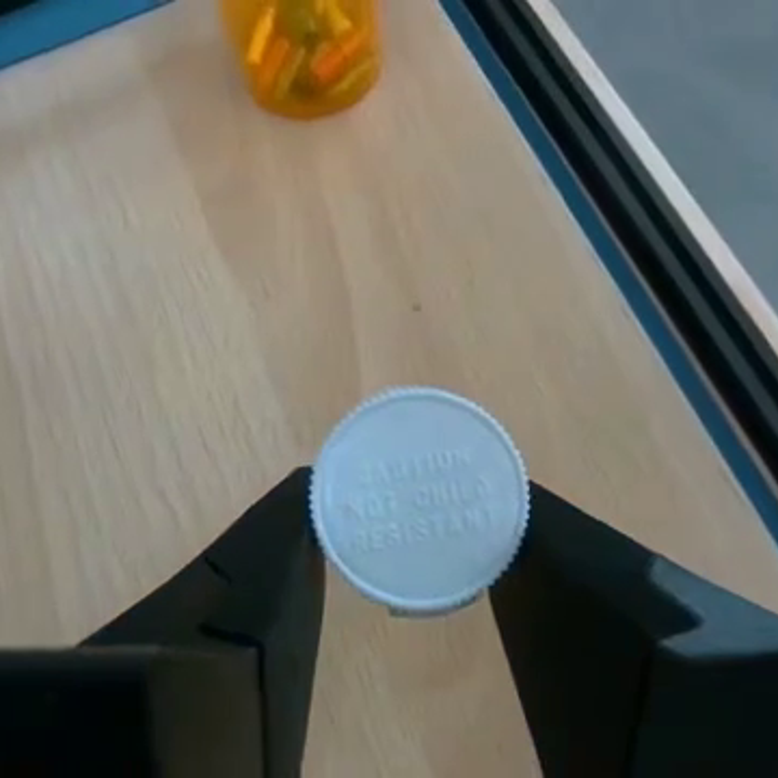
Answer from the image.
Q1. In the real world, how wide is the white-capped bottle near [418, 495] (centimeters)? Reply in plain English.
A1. The white-capped bottle near [418, 495] has a width of 2.5 cm.

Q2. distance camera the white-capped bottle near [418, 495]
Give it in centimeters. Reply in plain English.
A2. From the lens, the white-capped bottle near [418, 495] is about 8.2 cm away.

